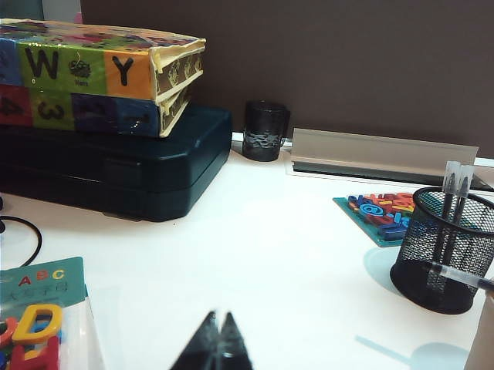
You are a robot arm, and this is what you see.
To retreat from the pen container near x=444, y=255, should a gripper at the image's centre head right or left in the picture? left
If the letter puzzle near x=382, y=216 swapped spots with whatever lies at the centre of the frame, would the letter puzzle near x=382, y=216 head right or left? left
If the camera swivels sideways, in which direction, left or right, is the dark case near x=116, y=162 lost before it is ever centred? right
